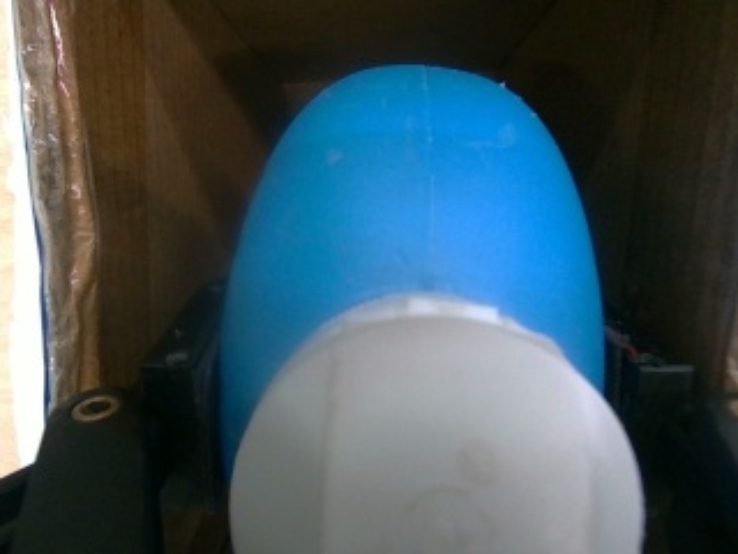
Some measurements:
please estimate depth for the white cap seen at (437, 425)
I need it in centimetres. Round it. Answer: I'd estimate 5 centimetres.
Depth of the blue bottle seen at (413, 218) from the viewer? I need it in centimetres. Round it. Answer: Approximately 7 centimetres.
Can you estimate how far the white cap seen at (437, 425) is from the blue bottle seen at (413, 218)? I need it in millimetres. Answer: They're about 29 millimetres apart.
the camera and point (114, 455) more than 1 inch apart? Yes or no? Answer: yes
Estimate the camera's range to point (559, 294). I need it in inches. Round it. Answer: Maybe 3 inches.
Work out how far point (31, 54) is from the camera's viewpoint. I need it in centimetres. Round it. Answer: Depth: 6 centimetres.
